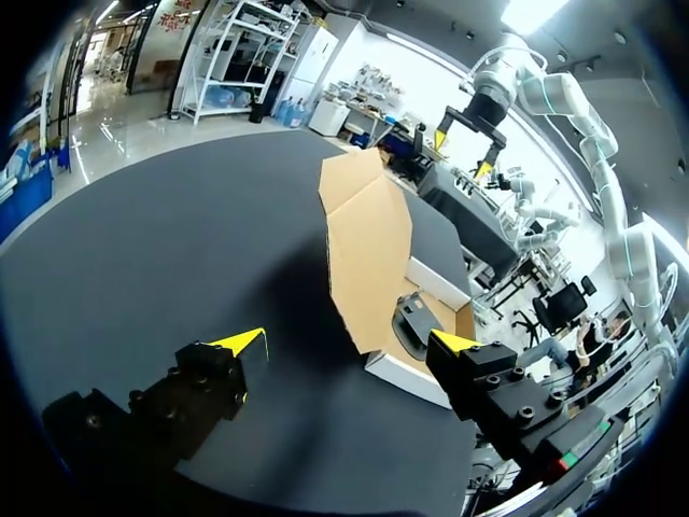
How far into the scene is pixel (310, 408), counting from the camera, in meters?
0.167
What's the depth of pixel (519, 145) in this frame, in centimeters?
344.5
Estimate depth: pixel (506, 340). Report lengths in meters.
1.893
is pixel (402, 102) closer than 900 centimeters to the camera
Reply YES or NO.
YES
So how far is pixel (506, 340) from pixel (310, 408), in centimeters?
260.6
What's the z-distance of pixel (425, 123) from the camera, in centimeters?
398.8
